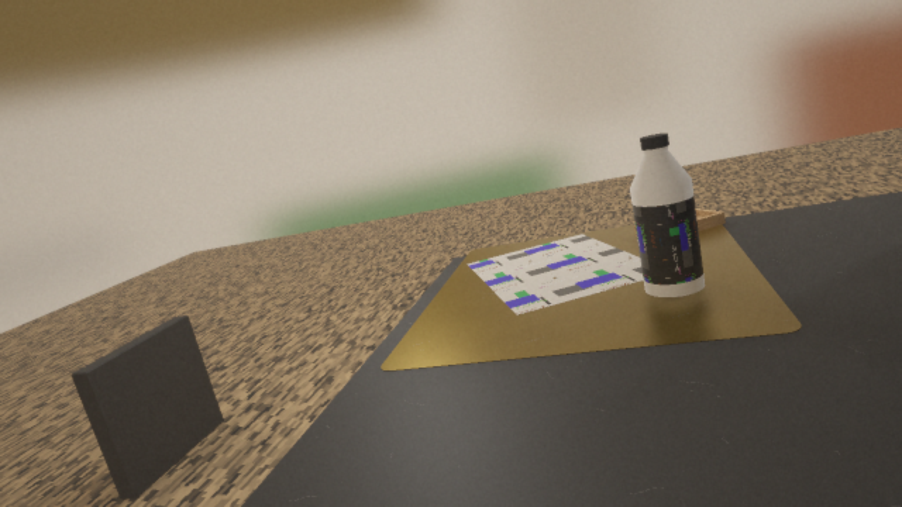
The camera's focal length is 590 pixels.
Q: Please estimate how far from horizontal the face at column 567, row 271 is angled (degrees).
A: 0°
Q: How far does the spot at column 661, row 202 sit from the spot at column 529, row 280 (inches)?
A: 9.9 inches
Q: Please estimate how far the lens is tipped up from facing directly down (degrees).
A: 77°
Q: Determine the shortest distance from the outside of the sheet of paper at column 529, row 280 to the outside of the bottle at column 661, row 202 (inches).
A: 0.6 inches
